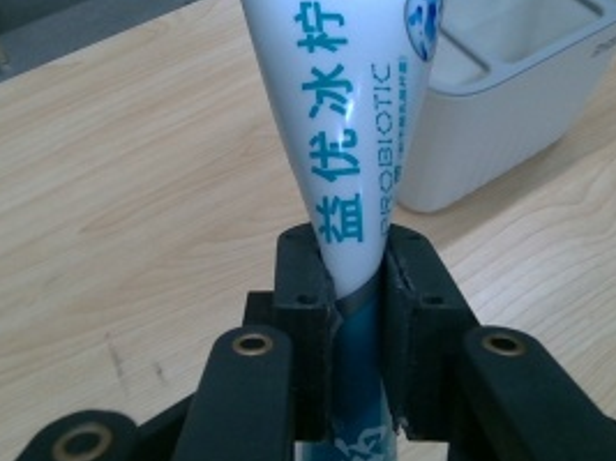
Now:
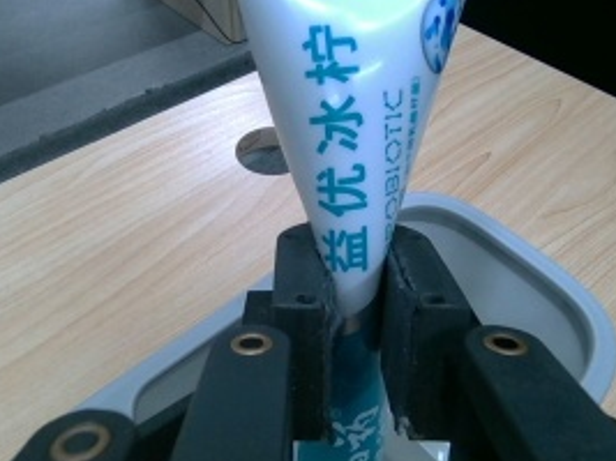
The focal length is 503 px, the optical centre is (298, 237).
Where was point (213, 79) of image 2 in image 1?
out of view
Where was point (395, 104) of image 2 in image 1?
moved
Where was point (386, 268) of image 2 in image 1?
on the gripper
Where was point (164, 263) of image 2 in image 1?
hidden
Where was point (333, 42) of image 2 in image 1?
moved
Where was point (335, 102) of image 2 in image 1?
moved
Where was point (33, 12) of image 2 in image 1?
out of view
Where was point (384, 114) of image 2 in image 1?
moved
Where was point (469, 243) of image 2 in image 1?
out of view
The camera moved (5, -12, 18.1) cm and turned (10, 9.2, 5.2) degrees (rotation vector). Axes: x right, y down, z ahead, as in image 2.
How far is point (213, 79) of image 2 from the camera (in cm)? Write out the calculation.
In image 1: out of view, so can't triangulate
Depth by eye: about 144.9 cm
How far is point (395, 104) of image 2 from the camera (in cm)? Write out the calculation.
In image 1: it moved, so can't triangulate
Depth by eye: about 7.1 cm
